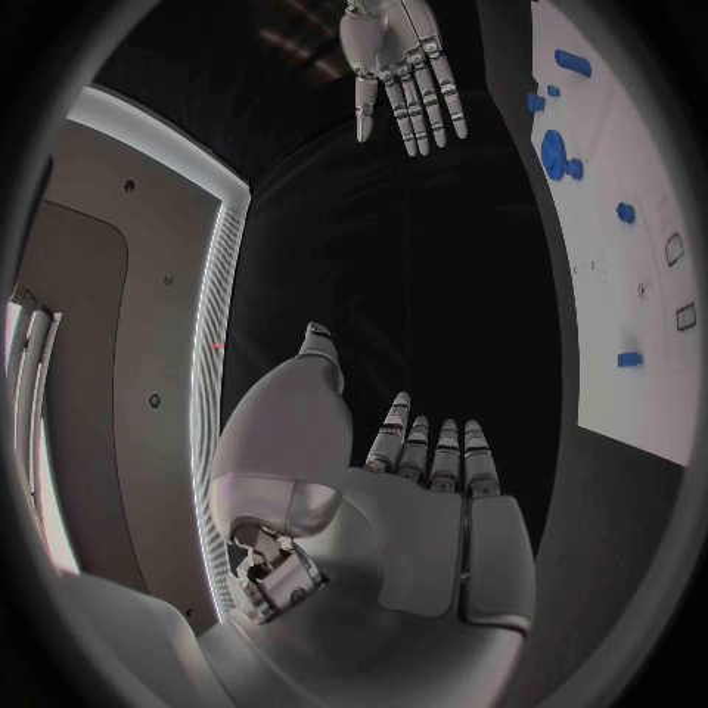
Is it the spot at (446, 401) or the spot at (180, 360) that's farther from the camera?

the spot at (180, 360)

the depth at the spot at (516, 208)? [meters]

0.387 metres

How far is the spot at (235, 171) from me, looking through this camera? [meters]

1.104 metres

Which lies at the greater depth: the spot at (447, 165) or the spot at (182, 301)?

the spot at (182, 301)

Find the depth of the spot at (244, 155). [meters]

1.007 metres

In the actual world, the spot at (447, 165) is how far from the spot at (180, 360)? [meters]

1.641 metres

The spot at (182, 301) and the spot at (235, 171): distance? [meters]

0.866 metres

